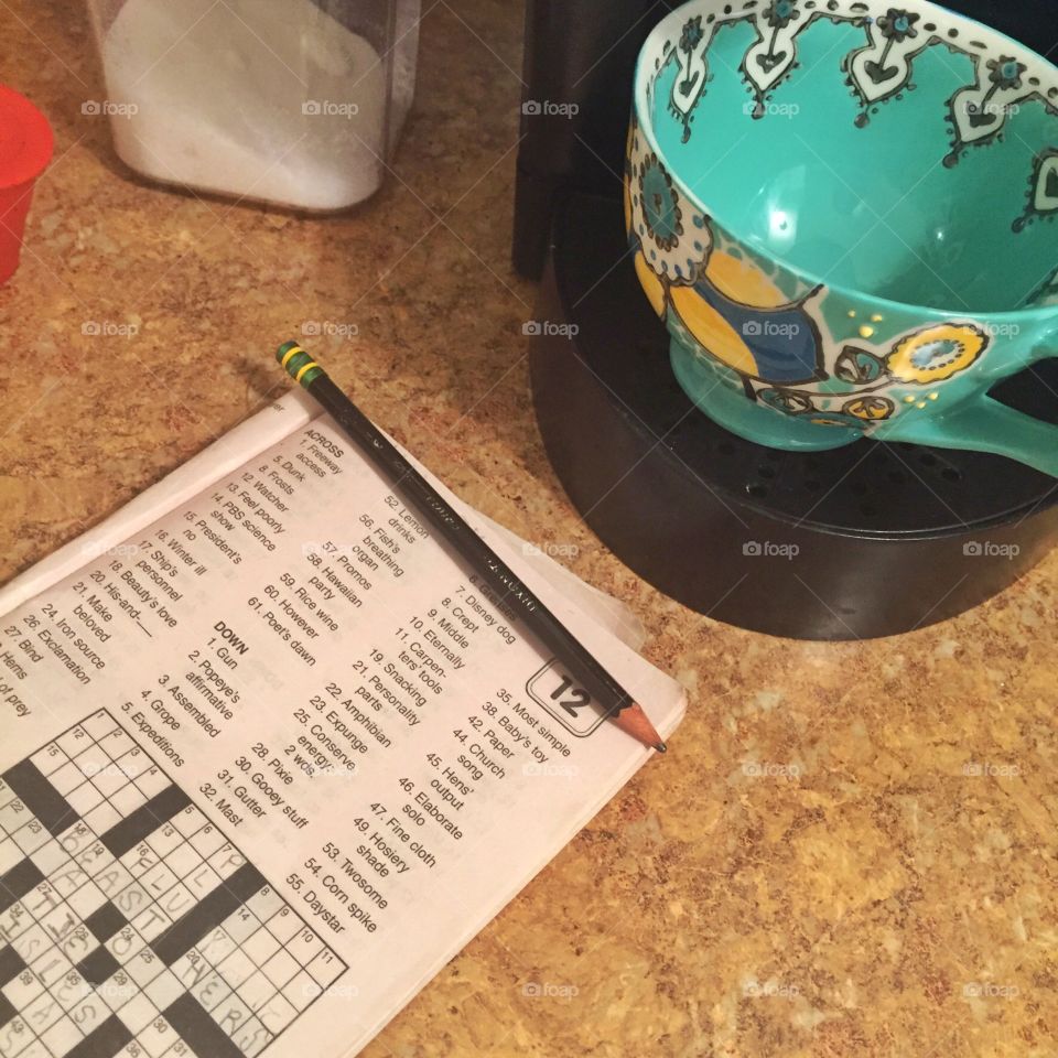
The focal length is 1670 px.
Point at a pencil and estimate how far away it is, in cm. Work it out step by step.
Location: (471, 547)
Edge pixels: (282, 345), (662, 752)
Apparent size = sqrt((662 - 282)^2 + (752 - 345)^2) = 557 px
Real size ≈ 15.8 cm
Distance = focal length * real size / apparent size = 1670 * 15.8 / 557 = 47.4 cm
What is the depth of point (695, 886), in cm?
43.8
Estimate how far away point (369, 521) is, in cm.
48.0
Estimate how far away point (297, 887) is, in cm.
42.0
